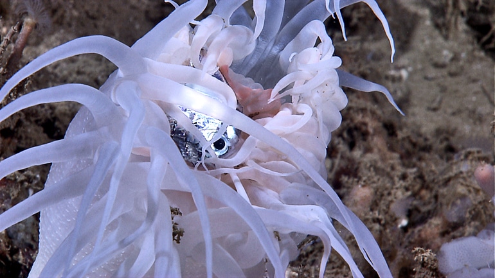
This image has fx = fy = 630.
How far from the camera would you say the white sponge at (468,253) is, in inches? About 12.3 in from the camera.
